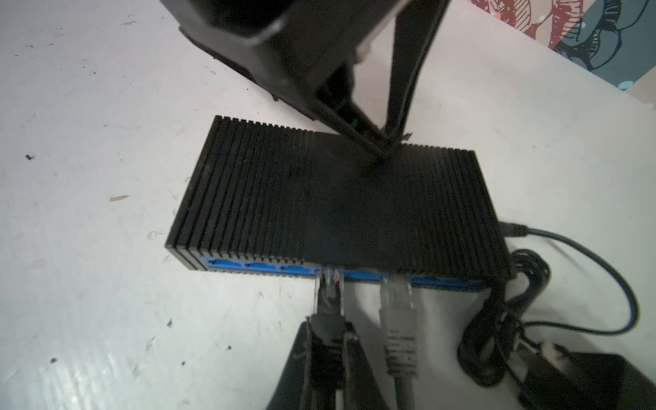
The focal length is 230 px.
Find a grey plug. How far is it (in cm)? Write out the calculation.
Pixel: (395, 295)
Edges: (381, 327), (417, 323)
Size in pixels = √((417 - 381)² + (327 - 323)²) = 36 px
Actual size ≈ 1.4 cm
Distance from the camera = focal length · actual size / size in pixels = 230 · 1.4 / 36 = 8.9 cm
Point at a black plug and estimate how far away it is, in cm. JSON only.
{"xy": [328, 301], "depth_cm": 9.0}
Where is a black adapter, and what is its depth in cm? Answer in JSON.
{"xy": [585, 379], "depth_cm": 7.8}
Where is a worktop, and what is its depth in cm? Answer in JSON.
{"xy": [89, 178], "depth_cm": 12.1}
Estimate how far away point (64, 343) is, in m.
0.088
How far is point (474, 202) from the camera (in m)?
0.113
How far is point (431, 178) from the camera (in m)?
0.118
